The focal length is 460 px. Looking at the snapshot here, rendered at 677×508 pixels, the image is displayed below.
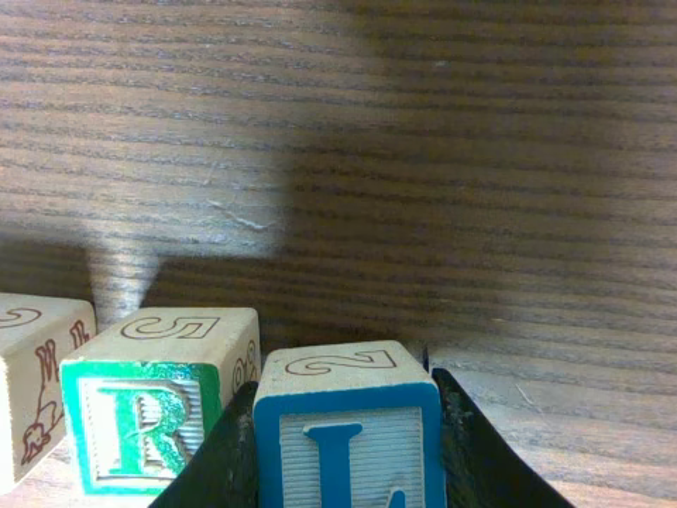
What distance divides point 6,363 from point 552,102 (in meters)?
0.119

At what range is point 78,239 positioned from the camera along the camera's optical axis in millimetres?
107

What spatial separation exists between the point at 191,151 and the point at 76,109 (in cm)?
2.7

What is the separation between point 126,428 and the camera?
0.272ft

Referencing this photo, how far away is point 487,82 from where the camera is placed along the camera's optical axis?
9.6cm

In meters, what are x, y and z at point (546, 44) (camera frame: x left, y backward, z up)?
(-0.043, -0.094, 0.043)

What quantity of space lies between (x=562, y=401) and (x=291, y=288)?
0.229ft

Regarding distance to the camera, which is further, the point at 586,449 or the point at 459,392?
the point at 586,449

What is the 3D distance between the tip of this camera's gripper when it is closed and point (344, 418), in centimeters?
2.2

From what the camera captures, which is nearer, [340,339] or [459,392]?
[459,392]

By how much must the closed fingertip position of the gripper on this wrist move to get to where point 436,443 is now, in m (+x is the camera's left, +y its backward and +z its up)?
(-0.017, 0.019, 0.003)

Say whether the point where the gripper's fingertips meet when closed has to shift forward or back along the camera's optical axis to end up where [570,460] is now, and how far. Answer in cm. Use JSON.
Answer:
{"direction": "forward", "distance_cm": 1.7}

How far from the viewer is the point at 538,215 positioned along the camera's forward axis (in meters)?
0.101

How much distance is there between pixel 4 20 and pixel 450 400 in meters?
0.121

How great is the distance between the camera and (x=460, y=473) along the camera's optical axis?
0.223ft

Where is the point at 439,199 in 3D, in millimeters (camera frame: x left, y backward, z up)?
(-22, -101, 12)

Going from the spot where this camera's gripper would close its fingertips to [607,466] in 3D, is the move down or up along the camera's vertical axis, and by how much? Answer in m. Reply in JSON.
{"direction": "down", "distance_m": 0.018}

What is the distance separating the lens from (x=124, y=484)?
8.5 centimetres

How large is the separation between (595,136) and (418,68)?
0.040 m

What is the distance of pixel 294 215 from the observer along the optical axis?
0.104 metres

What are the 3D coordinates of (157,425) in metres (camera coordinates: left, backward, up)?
(0.033, -0.083, -0.031)

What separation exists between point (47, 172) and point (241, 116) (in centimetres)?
4.8

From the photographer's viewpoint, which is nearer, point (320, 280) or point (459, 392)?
point (459, 392)

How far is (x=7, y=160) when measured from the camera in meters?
0.104

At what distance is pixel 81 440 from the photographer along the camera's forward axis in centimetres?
8.4
